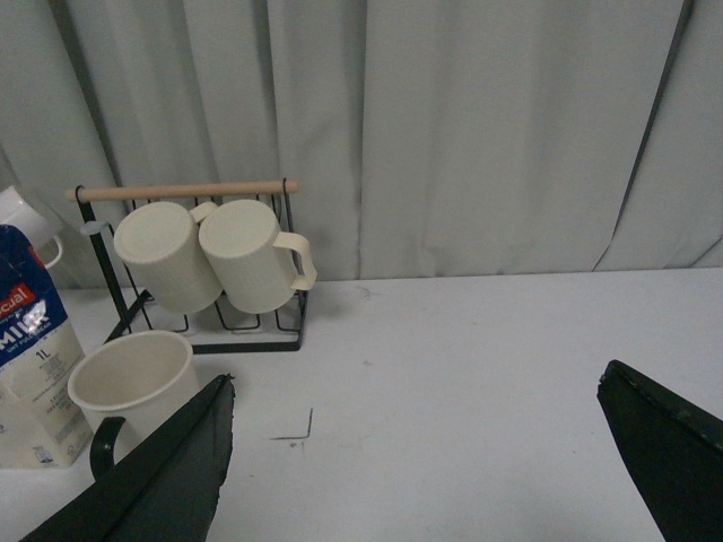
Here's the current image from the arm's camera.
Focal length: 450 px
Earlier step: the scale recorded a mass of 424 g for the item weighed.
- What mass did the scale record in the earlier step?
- The scale recorded a mass of 424 g.
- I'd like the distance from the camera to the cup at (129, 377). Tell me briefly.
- Close to 40.1 centimeters.
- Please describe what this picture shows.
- The picture shows a white tabletop in front of a pale grey curtain, with light-coloured mugs, a dark rack with a wooden bar and a milk carton on the left, and dark gripper fingers at the lower edges.
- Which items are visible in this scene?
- Mugs, a rack, a milk carton, a table, a curtain and gripper fingers.
